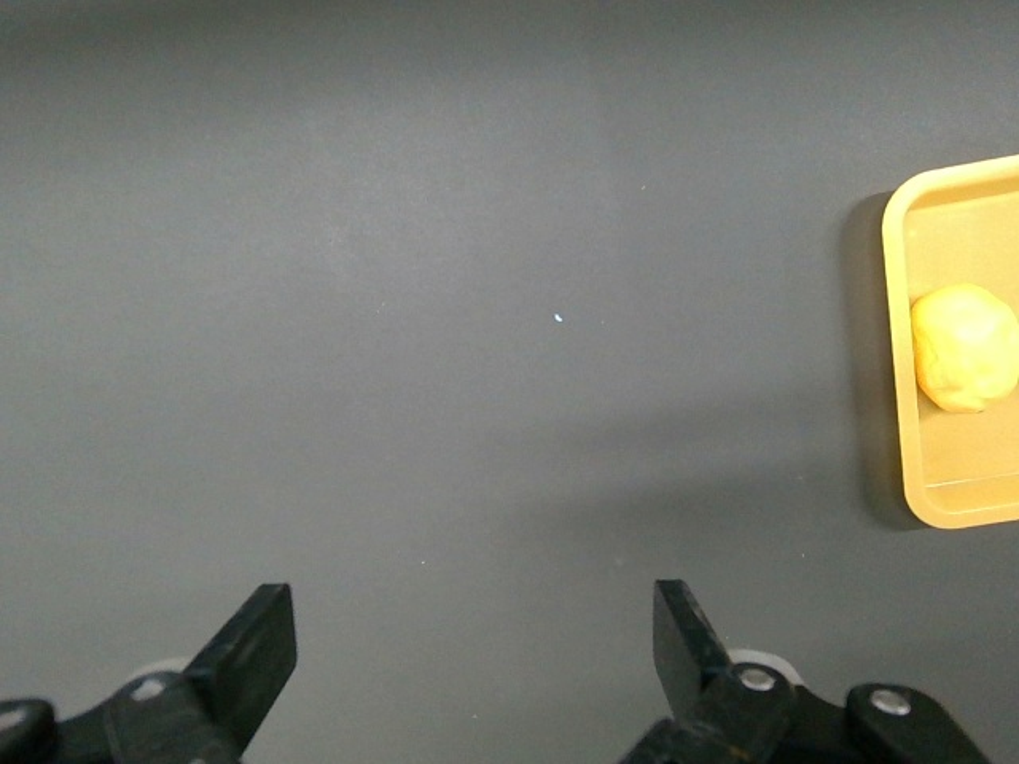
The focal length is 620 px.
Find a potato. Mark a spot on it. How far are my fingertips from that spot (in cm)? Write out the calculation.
Where the fingertips would meet: pixel (475, 622), depth ≈ 16.4 cm
Potato: pixel (962, 346), depth ≈ 42.4 cm
Ahead = object depth - fingertip depth = 42.4 - 16.4 = 26.0 cm
Right of the fingertips ≈ 32.1 cm
Down from the fingertips ≈ -9.2 cm
Total distance = √(ahead² + right² + down²) = √(26.0² + 32.1² + (-9.2)²) = 42.3 cm
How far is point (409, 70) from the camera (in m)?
0.45
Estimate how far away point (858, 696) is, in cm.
10.0
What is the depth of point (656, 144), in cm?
45.0
